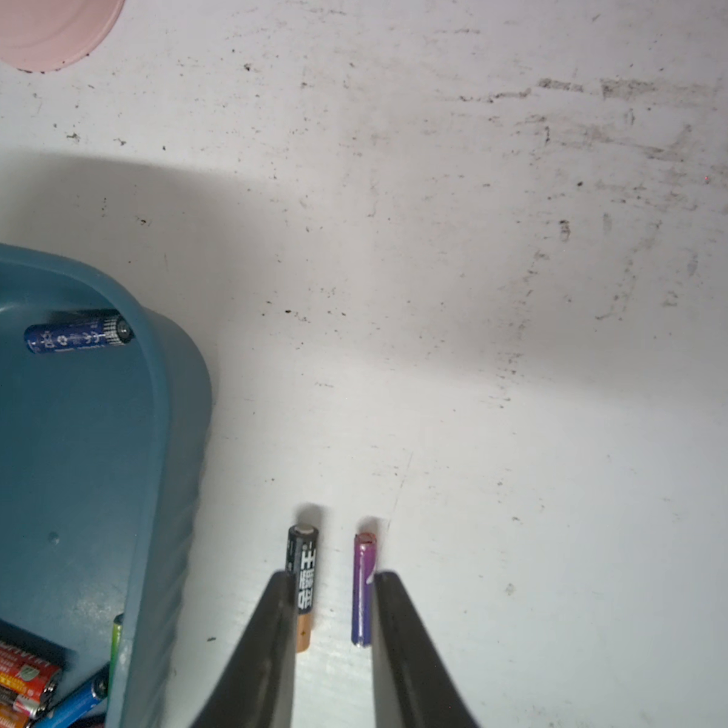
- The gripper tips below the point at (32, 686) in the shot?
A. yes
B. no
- B. no
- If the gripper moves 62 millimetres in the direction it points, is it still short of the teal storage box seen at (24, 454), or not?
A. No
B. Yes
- B. Yes
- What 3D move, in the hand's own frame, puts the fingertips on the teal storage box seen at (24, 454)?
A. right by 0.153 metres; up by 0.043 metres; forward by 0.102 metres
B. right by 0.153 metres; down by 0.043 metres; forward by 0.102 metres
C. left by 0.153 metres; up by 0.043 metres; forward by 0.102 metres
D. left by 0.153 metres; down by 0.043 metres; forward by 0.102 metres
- D. left by 0.153 metres; down by 0.043 metres; forward by 0.102 metres
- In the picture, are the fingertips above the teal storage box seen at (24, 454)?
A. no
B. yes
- A. no
